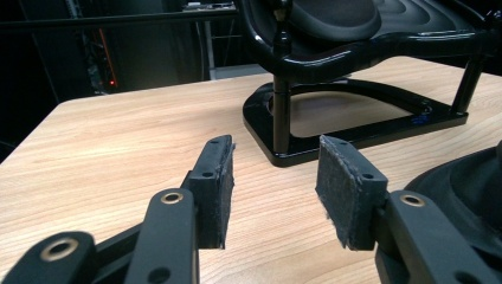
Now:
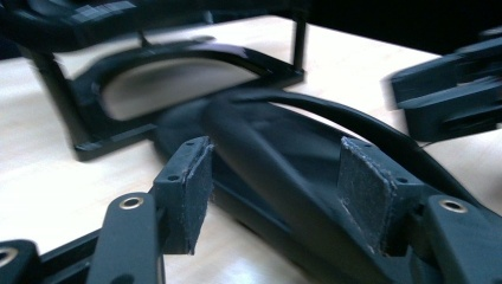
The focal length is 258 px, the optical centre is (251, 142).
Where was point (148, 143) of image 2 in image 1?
hidden
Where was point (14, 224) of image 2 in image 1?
[247, 202]
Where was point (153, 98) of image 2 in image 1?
[316, 123]
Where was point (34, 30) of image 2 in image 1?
[292, 67]
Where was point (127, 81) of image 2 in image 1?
hidden
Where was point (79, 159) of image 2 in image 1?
[276, 163]
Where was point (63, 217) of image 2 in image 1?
[280, 204]
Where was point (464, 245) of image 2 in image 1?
on the gripper
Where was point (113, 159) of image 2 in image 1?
[301, 168]
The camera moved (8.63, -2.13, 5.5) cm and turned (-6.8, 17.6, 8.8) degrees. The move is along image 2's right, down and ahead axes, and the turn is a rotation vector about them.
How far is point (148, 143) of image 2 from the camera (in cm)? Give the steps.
Same point in image 1: hidden, so can't triangulate
Depth ~ 23.1 cm
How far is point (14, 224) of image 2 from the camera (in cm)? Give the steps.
Same point in image 1: (247, 202)
Lens distortion: small
With the camera's turn undone = (247, 202) rotated by (6.8, -17.6, -8.8) degrees = (173, 179)
Disparity in x = 173 - 14 = 159 px
Pixels from centre = 173 - 251 = -78 px
Depth = (focal length * move right - pixels from centre * move ahead) / disparity = (258 * 8.63 - (-78) * 5.5) / 159 = (2226.54 - (-429)) / 159 = 2655.54 / 159 = 16.7 cm
